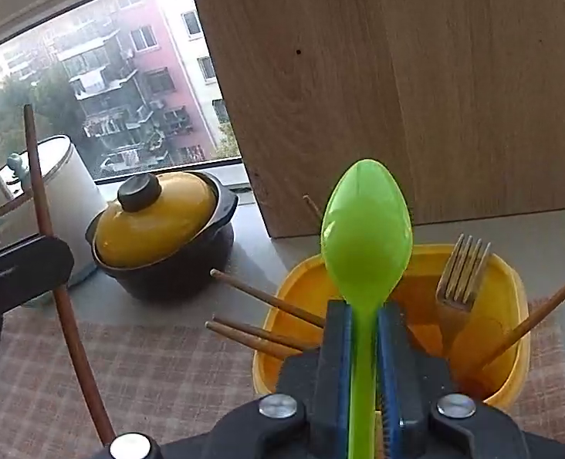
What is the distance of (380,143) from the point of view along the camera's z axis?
45.3 cm

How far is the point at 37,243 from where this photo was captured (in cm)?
15.6

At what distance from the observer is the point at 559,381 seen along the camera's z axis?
30.7 centimetres

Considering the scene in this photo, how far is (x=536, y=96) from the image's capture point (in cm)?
38.1

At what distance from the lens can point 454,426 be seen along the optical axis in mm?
74

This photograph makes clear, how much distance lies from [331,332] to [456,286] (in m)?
0.176

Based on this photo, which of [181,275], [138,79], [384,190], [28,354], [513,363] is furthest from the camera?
[138,79]

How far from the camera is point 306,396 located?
9.0 cm

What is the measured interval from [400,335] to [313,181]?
40.0cm

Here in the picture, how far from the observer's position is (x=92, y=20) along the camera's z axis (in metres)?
0.583

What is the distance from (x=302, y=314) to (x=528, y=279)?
243 mm

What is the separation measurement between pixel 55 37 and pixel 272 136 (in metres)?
0.407

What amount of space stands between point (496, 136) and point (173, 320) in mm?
385

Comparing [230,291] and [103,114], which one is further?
[103,114]

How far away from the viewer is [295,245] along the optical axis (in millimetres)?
536

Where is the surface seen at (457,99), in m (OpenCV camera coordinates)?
(0.160, -0.120, 0.406)

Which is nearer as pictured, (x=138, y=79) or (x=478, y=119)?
(x=478, y=119)

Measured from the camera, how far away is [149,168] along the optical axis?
73.4 centimetres

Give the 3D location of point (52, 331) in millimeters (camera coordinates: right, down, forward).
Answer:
(-298, 133, 549)

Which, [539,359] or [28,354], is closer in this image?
[539,359]

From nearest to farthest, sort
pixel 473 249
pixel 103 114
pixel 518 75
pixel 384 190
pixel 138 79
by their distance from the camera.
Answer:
pixel 384 190 → pixel 473 249 → pixel 518 75 → pixel 138 79 → pixel 103 114

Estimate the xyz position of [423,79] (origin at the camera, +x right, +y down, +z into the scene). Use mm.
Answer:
(127, -137, 403)

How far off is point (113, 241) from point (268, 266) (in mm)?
172
